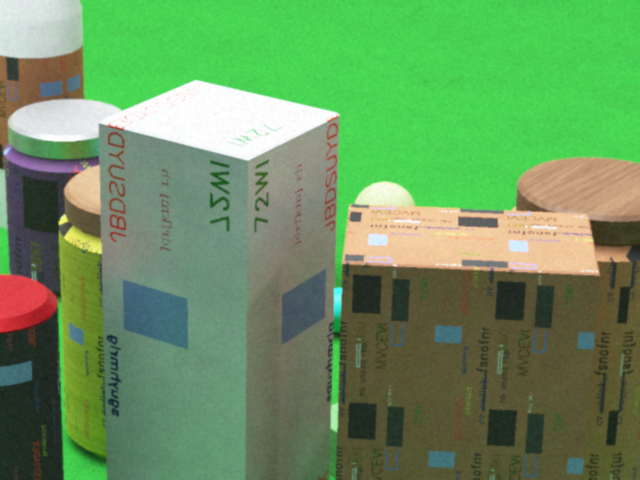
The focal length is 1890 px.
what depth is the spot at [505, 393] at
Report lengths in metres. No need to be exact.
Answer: 0.7 m.
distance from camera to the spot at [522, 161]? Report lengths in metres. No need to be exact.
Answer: 1.3 m.
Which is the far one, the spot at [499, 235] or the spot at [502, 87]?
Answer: The spot at [502, 87].
